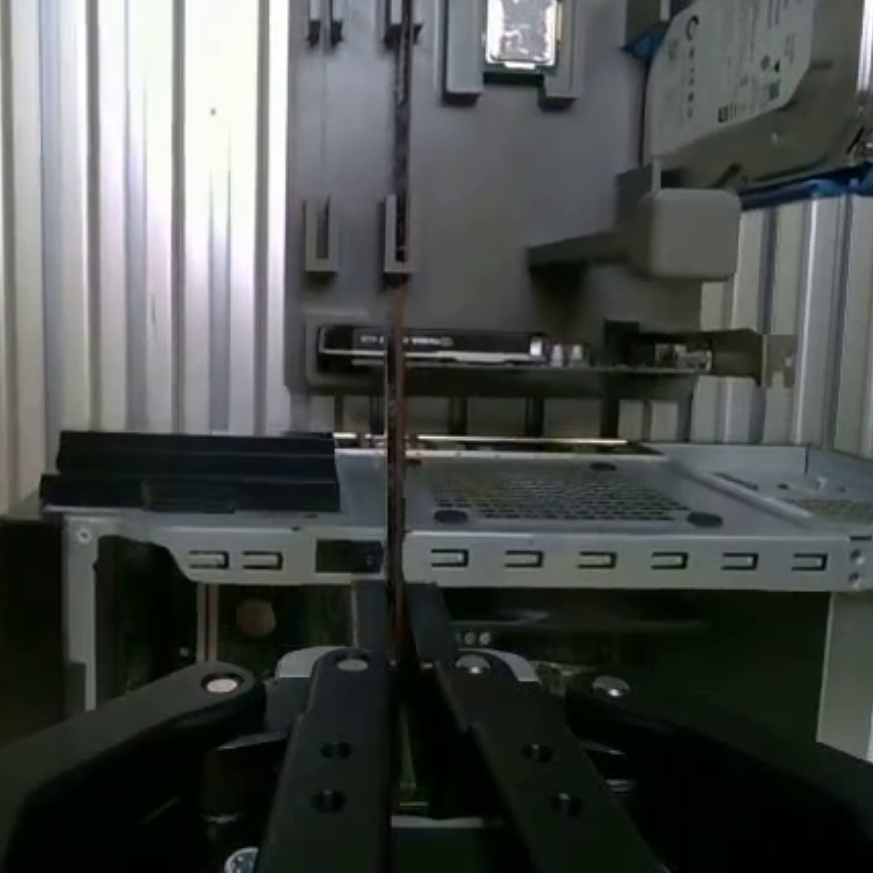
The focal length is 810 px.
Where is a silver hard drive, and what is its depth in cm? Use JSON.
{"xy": [763, 49], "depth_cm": 29.2}
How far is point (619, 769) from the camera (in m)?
0.102
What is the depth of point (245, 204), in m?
0.384
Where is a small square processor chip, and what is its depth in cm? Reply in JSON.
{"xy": [523, 33], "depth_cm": 36.7}
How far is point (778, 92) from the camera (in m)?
0.285
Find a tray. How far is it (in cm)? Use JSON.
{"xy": [498, 180], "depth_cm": 38.3}
